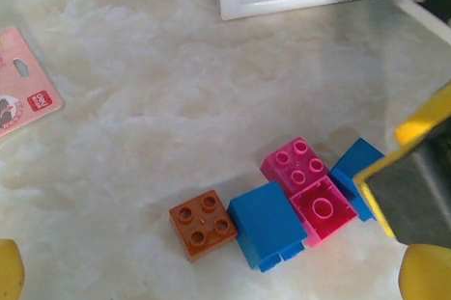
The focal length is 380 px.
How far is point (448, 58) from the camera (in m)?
0.34
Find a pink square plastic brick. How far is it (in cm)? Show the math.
Location: (293, 166)
Edges: (279, 148), (306, 187)
Apparent size = sqrt((306 - 279)^2 + (187 - 148)^2) = 47 px
Actual size ≈ 3.0 cm
Depth = focal length * actual size / apparent size = 380 * 3.0 / 47 = 24.3 cm
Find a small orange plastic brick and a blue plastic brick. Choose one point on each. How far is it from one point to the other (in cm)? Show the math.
Small orange plastic brick: at (202, 224), depth ≈ 22.6 cm
Blue plastic brick: at (270, 231), depth ≈ 21.6 cm
Offset across the image ≈ 3.9 cm
Depth offset = 22.6 - 21.6 = 1.0 cm
Total distance = sqrt(offset across the image^2 + depth offset^2) = sqrt(3.9^2 + 1.0^2) = 4.0 cm
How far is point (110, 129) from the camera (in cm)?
27.7
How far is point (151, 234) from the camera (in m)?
0.24
